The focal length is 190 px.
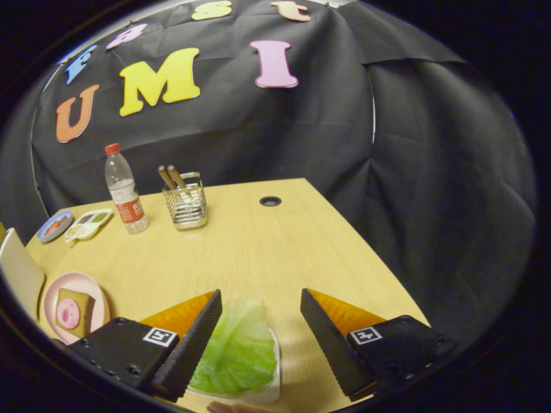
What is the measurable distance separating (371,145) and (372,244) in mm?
507

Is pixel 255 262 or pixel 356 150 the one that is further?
pixel 356 150

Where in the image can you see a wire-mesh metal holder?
(186, 204)

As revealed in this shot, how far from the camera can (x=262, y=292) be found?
0.778ft

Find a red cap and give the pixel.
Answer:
(113, 149)

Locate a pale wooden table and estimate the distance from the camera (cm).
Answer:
[260,246], 33.3 cm

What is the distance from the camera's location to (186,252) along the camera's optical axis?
12.13 inches

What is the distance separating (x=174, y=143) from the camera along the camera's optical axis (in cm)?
60.4

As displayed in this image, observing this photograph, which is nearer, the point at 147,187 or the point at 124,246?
the point at 124,246

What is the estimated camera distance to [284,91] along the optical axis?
58.7 cm

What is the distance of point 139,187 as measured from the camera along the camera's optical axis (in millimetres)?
637

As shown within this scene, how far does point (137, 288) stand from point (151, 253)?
10.0cm

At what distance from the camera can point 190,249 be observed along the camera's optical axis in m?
0.316

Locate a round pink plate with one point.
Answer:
(82, 282)

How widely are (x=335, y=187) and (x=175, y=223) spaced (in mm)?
671

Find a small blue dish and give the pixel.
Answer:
[54, 225]

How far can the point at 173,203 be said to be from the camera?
0.353 meters

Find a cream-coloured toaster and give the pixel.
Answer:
(20,269)

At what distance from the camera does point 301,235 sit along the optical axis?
366 millimetres

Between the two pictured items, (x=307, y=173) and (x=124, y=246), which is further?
(x=307, y=173)

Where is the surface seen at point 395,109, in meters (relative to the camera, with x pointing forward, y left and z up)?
(0.479, -0.455, 0.418)

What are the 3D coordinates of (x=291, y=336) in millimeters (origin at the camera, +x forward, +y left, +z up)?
(168, -23, -180)

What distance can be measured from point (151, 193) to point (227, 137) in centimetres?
42.0
